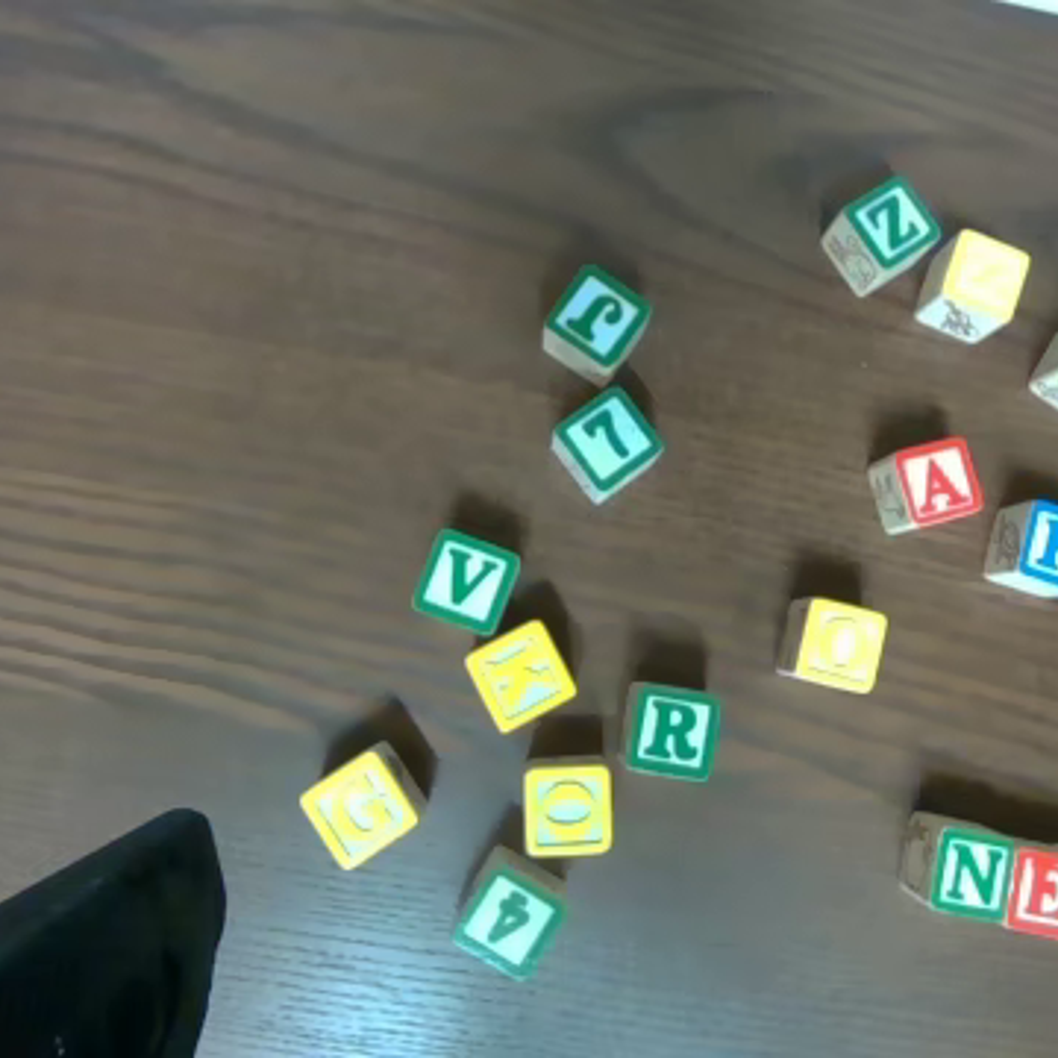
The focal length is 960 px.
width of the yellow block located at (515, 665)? 30 mm
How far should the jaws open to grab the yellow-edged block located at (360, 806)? 34 mm
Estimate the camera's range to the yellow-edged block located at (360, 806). 324 mm
